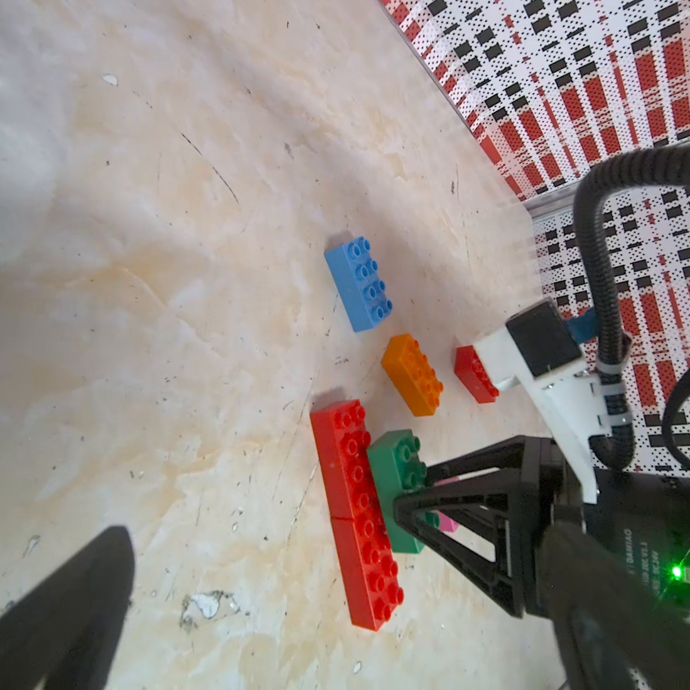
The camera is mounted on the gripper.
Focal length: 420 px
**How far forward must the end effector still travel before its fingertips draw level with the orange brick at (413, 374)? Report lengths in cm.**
22.8 cm

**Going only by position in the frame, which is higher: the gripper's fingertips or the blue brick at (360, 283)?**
The blue brick at (360, 283)

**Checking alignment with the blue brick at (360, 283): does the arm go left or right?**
Right

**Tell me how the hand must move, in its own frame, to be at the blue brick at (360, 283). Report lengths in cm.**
Right by 1.8 cm; down by 4.1 cm; forward by 23.3 cm

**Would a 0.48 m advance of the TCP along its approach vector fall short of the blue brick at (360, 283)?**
No

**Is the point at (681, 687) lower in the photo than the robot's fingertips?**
Yes

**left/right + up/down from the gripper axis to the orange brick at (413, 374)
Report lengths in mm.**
Right by 64 mm; down by 116 mm

